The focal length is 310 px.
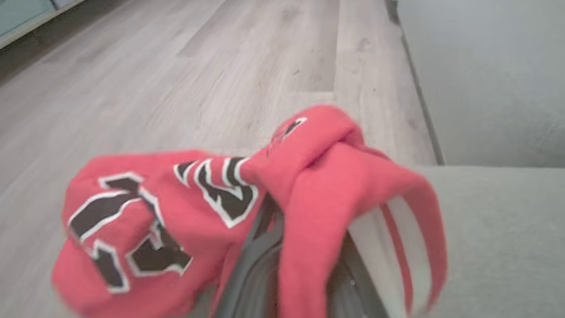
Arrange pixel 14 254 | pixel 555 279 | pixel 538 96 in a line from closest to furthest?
pixel 555 279
pixel 538 96
pixel 14 254

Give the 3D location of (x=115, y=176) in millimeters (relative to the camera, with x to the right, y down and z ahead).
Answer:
(-126, 14, 241)

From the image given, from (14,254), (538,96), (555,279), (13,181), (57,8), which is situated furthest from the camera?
(57,8)

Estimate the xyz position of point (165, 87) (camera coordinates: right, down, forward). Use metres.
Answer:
(-0.464, -0.287, 1.275)

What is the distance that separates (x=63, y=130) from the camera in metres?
1.135

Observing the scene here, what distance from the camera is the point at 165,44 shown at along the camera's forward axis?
1.600 meters

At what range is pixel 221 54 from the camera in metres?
1.438

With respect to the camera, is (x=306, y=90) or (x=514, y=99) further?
(x=306, y=90)

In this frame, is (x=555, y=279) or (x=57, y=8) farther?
(x=57, y=8)

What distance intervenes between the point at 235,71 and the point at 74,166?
2.195 ft

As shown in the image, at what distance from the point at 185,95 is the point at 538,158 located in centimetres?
109.7

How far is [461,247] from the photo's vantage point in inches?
8.85

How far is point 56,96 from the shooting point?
133.4cm

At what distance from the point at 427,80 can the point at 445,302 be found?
70.6cm

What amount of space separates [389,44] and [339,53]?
219 millimetres

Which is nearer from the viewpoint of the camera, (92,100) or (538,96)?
(538,96)

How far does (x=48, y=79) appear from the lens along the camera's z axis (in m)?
1.467

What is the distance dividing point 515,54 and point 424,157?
1.217 ft

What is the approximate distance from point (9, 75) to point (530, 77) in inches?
81.46

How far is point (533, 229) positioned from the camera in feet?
0.744

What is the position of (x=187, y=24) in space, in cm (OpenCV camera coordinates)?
(-52.8, -74.9, 178.1)

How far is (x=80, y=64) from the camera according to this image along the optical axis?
5.075 feet

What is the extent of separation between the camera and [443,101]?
655 millimetres
